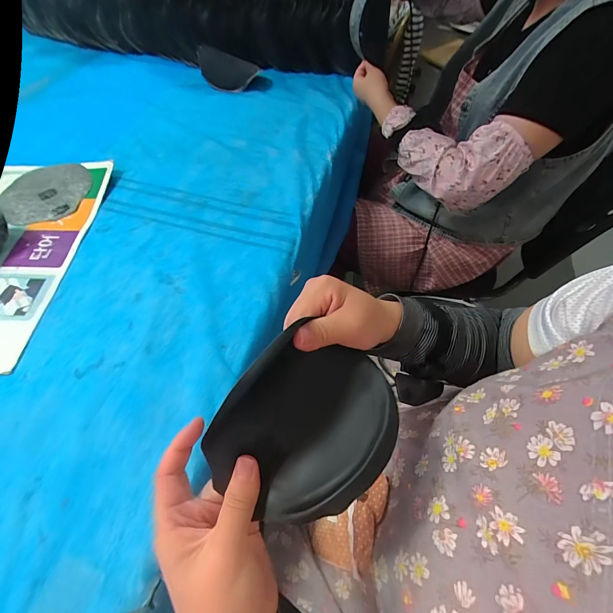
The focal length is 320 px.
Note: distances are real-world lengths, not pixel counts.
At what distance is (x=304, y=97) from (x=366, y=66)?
17.5 cm

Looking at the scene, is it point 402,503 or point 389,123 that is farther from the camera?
point 389,123

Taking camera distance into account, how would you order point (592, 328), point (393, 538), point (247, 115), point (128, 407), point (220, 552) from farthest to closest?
point (247, 115)
point (128, 407)
point (393, 538)
point (592, 328)
point (220, 552)

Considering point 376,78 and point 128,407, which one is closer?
point 128,407

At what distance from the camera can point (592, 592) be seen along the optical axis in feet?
0.492

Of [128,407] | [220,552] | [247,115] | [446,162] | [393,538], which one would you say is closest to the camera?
[220,552]

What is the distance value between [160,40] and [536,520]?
1.080 m

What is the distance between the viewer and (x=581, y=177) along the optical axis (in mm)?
587

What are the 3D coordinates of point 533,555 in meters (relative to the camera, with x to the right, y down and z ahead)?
(0.120, 0.132, 0.174)

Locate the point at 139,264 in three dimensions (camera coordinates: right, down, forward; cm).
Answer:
(-24.4, -6.3, 45.9)

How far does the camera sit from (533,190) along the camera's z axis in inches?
23.25

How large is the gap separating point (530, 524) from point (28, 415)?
46.3cm

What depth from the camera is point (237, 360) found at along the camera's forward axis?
38.8cm

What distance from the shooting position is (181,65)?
2.481 feet

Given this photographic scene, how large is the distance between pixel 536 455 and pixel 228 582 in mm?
202

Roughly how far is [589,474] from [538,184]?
579 millimetres

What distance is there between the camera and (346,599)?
0.379m

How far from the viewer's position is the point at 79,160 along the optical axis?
0.577 m

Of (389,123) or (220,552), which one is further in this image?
(389,123)

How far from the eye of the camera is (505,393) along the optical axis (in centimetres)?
24.6

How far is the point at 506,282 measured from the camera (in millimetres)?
847

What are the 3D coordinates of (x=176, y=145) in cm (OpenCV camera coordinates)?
(-25.1, -31.3, 60.1)

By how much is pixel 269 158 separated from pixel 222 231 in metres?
0.193
